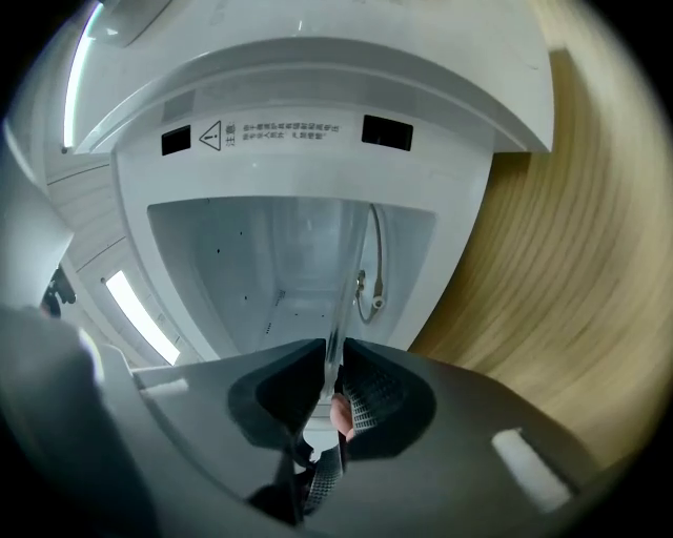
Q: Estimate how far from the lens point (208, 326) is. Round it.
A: The distance from the camera to point (208, 326) is 5 in.
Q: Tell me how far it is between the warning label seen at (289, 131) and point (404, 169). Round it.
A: Going straight from the warning label seen at (289, 131) to point (404, 169) covers 2 in.
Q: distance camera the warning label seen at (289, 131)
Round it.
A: The distance from the camera to the warning label seen at (289, 131) is 2 in.
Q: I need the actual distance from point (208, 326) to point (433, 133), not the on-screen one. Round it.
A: The distance separating point (208, 326) and point (433, 133) is roughly 9 in.
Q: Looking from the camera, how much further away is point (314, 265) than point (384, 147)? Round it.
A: From the viewpoint, point (314, 265) is farther than point (384, 147) by approximately 13 in.
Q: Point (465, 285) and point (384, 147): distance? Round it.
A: The estimated distance from point (384, 147) to point (465, 285) is 4 in.
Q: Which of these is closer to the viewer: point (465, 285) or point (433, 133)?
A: The nearer to the camera, of point (465, 285) and point (433, 133), is point (433, 133).
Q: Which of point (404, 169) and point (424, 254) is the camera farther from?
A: Between point (404, 169) and point (424, 254), the more distant from the lens is point (424, 254).
